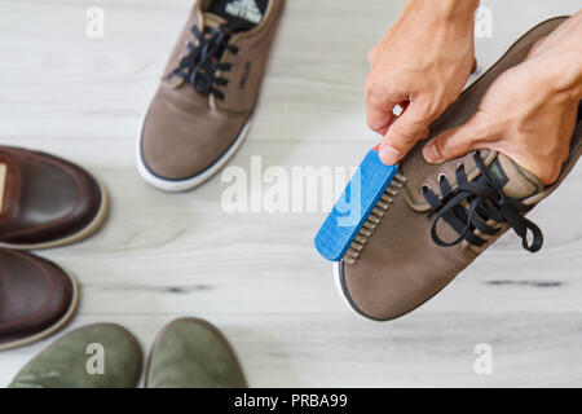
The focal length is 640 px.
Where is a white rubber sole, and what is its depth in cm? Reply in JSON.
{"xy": [193, 180], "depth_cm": 63.7}
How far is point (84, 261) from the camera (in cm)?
64.2
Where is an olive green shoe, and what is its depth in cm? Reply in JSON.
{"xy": [86, 361], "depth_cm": 62.5}
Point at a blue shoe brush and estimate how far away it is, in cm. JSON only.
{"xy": [358, 208], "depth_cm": 55.7}
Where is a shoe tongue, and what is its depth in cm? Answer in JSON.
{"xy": [514, 177], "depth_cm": 52.3}
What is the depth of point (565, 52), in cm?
46.2
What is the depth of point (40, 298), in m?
0.613
